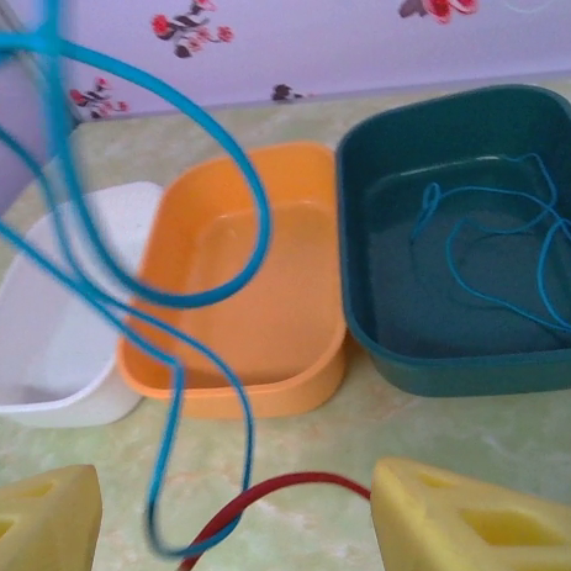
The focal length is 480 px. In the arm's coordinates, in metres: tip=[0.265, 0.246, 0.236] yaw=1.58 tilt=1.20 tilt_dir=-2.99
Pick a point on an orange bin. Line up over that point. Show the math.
Orange bin: pixel (279, 332)
Where the gripper would land: below the image
Offset right in the image ~ -0.039 m
Offset up in the image ~ 0.200 m
Image right, in the arm's axes = (cos(yaw), sin(yaw)) = (cos(1.58), sin(1.58)) = (-0.009, 1.000)
Image up, in the arm's axes = (-sin(yaw), cos(yaw)) = (-1.000, -0.009)
Move = offset right * image right + offset up * image up = -0.039 * (-0.009, 1.000) + 0.200 * (-1.000, -0.009) = (-0.200, -0.041) m
New position = tip + move = (0.265, 0.246) + (-0.200, -0.041) = (0.065, 0.205) m
Length of the move = sqrt((-0.200)**2 + (-0.041)**2) = 0.204 m
Already lined up (within 0.02 m)? 0.204 >= 0.02, so no
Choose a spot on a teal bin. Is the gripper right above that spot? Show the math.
Teal bin: pixel (438, 342)
Where the gripper would land: below the image
Offset right in the image ~ 0.070 m
Offset up in the image ~ 0.160 m
Image right, in the arm's axes = (cos(yaw), sin(yaw)) = (cos(1.58), sin(1.58)) = (-0.009, 1.000)
Image up, in the arm's axes = (-sin(yaw), cos(yaw)) = (-1.000, -0.009)
Move = offset right * image right + offset up * image up = 0.070 * (-0.009, 1.000) + 0.160 * (-1.000, -0.009) = (-0.161, 0.069) m
New position = tip + move = (0.265, 0.246) + (-0.161, 0.069) = (0.104, 0.315) m
Length of the move = sqrt((-0.161)**2 + 0.069**2) = 0.175 m
Lined up (within 0.02 m)? 0.175 >= 0.02, so no
